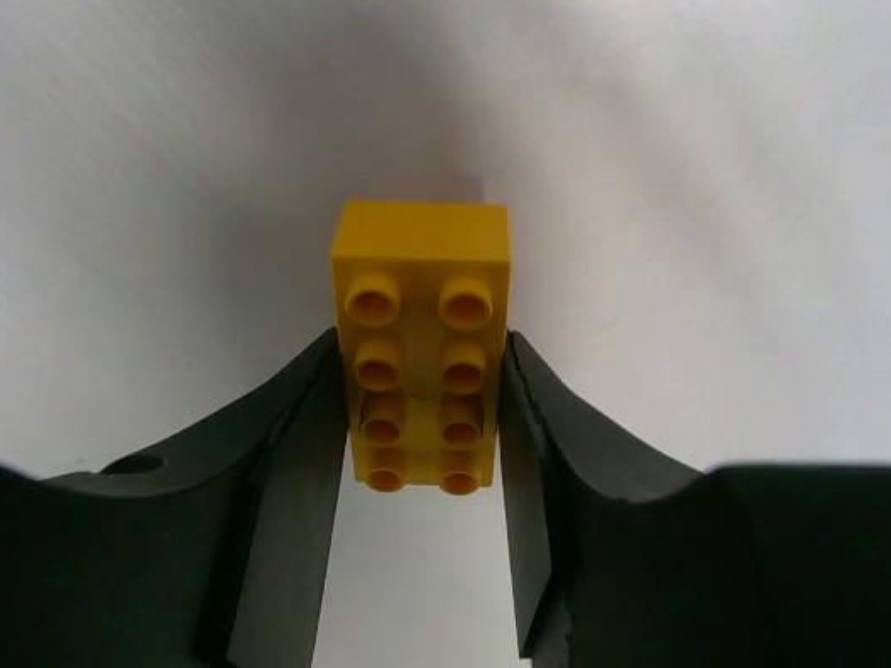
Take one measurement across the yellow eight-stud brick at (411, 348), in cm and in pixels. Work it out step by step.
Actual span: about 3.1 cm
Edges: (340, 348), (504, 348)
Span in the image = 504 - 340 = 164 px
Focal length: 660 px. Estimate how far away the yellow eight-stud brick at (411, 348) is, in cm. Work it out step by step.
Depth = focal length * actual span / span in the image = 660 * 3.1 / 164 = 12.5 cm
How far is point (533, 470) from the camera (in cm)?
9.0
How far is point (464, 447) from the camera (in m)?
0.137
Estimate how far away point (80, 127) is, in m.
0.133
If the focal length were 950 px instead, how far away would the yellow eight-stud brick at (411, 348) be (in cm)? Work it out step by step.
Depth = focal length * actual span / span in the image = 950 * 3.1 / 164 = 18.0 cm
